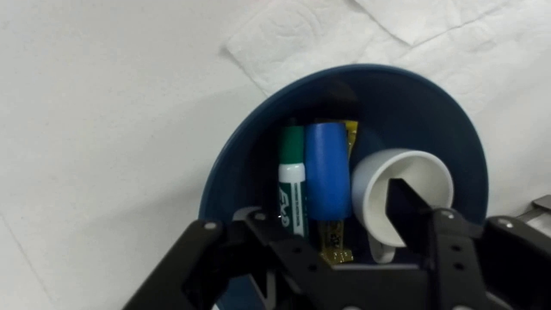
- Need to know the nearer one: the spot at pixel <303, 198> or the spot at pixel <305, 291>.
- the spot at pixel <305, 291>
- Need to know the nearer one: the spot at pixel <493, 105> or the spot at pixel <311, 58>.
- the spot at pixel <311, 58>
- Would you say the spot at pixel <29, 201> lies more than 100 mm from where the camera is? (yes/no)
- yes
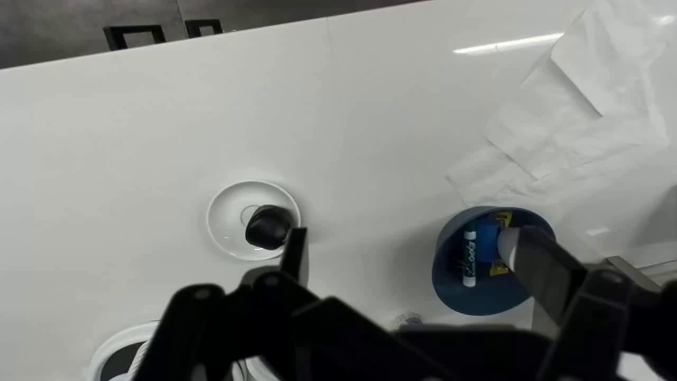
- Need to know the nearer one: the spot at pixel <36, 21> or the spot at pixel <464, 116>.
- the spot at pixel <464, 116>
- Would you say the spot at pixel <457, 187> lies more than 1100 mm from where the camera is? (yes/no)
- no
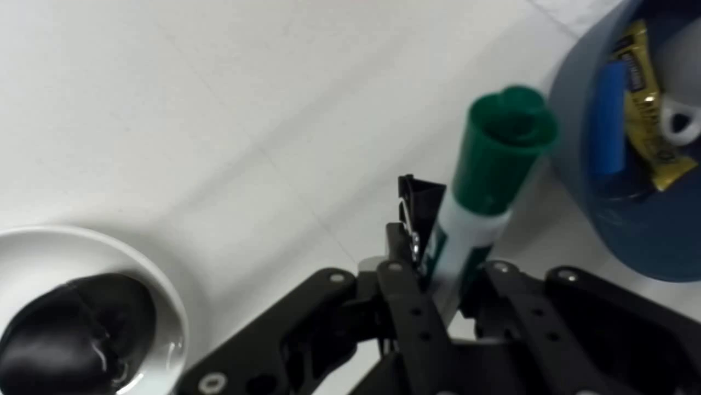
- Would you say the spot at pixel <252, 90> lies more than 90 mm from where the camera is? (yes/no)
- yes
